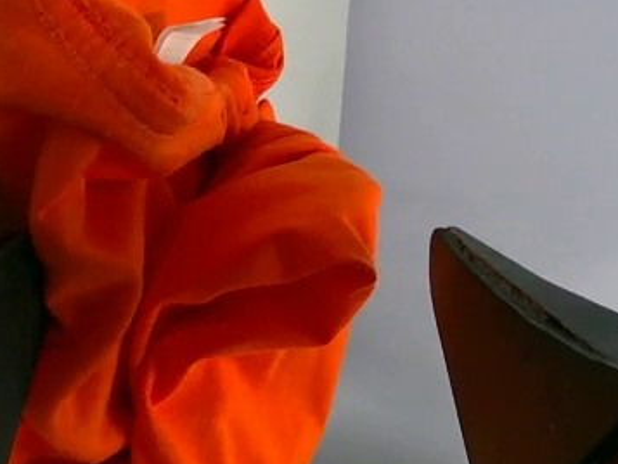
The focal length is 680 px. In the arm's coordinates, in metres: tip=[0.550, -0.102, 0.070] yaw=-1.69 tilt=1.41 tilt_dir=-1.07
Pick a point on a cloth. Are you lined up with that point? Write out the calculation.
Cloth: pixel (203, 232)
Going straight down, the gripper lands at: (243, 236)
Error right in the image ~ 0.003 m
Error up in the image ~ -0.002 m
Image right, in the arm's axes = (cos(yaw), sin(yaw)) = (cos(-1.69), sin(-1.69)) = (-0.119, -0.993)
Image up, in the arm's axes = (-sin(yaw), cos(yaw)) = (0.993, -0.119)
Move = error right * image right + error up * image up = 0.003 * (-0.119, -0.993) + (-0.002) * (0.993, -0.119) = (-0.002, -0.003) m
Target = tip + move = (0.550, -0.102) + (-0.002, -0.003) = (0.548, -0.105) m
Distance to move = sqrt((-0.002)**2 + (-0.003)**2) = 0.004 m
Lined up (within 0.02 m)? 0.004 < 0.02, so yes
